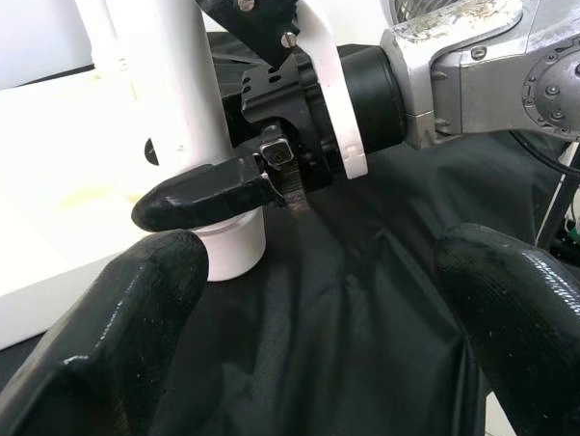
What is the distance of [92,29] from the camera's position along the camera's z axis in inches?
16.74

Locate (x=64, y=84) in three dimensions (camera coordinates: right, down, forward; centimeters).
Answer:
(-24.3, -14.3, 41.8)

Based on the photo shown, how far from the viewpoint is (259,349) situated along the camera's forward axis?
18.0 centimetres

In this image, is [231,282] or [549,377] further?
[231,282]

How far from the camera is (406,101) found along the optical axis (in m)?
0.161

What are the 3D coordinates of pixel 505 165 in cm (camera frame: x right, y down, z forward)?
(15.6, -3.8, 28.5)

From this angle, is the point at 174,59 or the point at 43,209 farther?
the point at 43,209

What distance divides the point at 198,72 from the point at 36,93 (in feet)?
1.126

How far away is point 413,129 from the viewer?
0.165 m

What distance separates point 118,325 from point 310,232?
185 millimetres

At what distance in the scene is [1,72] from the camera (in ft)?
1.570

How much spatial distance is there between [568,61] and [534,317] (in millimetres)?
122

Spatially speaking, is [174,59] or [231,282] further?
[231,282]

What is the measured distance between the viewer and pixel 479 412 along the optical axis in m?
0.155

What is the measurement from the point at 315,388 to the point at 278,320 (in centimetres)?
3.7

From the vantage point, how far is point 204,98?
0.157 meters

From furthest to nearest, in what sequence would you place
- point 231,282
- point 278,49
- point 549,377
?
point 231,282 > point 278,49 > point 549,377

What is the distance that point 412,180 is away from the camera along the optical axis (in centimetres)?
27.5

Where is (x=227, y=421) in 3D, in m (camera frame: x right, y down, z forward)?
(-0.025, 0.081, 0.157)

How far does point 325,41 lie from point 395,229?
0.129m

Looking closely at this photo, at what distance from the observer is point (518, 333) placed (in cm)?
7.0

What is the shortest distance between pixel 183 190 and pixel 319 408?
0.104 meters

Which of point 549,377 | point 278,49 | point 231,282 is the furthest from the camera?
point 231,282
